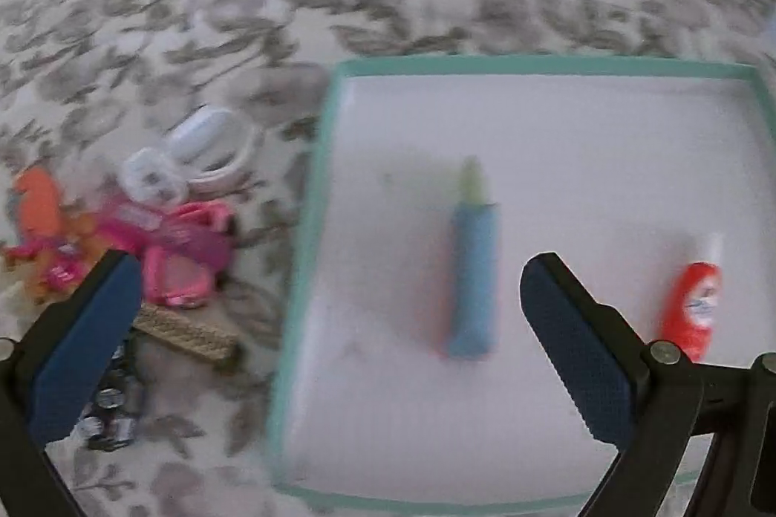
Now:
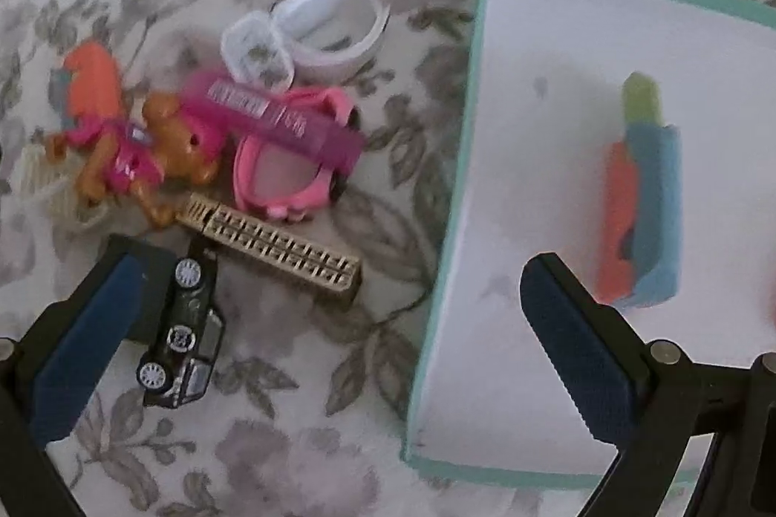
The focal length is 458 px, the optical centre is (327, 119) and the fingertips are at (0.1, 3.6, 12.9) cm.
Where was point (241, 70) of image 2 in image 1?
[140, 193]
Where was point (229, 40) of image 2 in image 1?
[127, 170]
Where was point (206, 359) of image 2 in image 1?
[132, 414]
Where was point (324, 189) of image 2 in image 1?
[208, 283]
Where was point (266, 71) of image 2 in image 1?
[160, 192]
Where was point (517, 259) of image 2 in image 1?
[367, 326]
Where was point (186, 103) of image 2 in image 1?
[103, 222]
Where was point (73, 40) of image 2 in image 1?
[23, 162]
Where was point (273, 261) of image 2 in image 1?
[173, 339]
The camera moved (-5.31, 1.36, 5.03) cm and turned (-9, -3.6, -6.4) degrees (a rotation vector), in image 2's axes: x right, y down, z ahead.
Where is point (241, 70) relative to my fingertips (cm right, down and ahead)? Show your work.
Match in image 1: (140, 193)
Lens distortion: too large to triangulate
Depth: about 19.2 cm
Right of the camera = (x - centre x) * depth / focal length = (241 - 327) * 19.2 / 458 = -3.6 cm
Down from the camera = (y - centre y) * depth / focal length = (70 - 119) * 19.2 / 458 = -2.1 cm
Offset = (right, down, depth) - fingertips = (-3.6, -2.1, 19.2) - (0.1, 3.6, 12.9) = (-3.7, -5.7, 6.3) cm
If I closed now, would that point be between the fingertips? no
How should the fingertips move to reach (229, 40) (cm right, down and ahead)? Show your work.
Match in image 1: (127, 170)
Lens distortion: too large to triangulate
Depth: about 19.8 cm
Right of the camera: about -4.4 cm
Down from the camera: about -3.5 cm
Offset = (right, down, depth) - fingertips = (-4.4, -3.5, 19.8) - (0.1, 3.6, 12.9) = (-4.5, -7.1, 6.9) cm
If I closed now, would that point be between the fingertips? no
